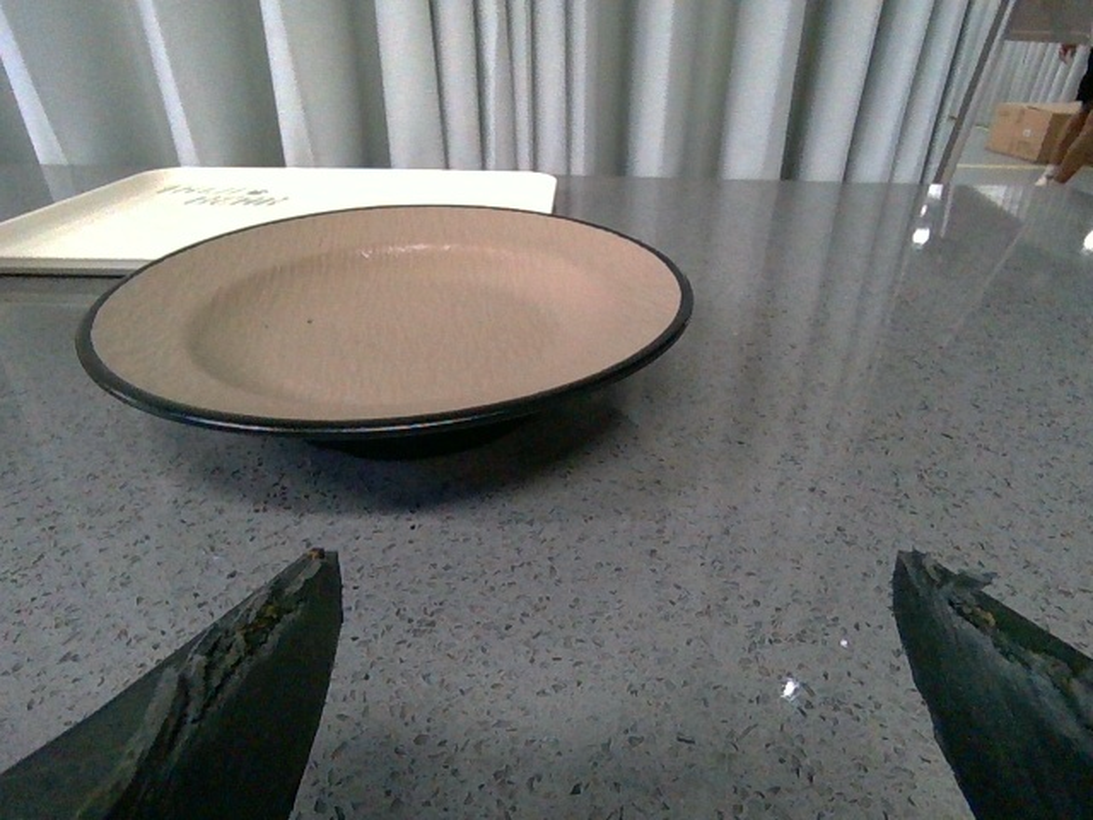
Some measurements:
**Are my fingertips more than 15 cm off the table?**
no

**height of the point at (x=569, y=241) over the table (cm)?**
approximately 4.6 cm

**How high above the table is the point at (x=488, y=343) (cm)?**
approximately 1.9 cm

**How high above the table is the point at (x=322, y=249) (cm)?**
approximately 4.3 cm

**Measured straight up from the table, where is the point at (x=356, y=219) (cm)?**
approximately 5.2 cm

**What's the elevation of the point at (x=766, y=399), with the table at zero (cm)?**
approximately 0.0 cm

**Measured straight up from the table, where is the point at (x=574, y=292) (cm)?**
approximately 3.3 cm

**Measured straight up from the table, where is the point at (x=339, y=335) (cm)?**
approximately 2.0 cm

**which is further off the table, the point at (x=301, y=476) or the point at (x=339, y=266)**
the point at (x=339, y=266)

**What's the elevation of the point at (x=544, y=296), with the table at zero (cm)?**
approximately 2.8 cm

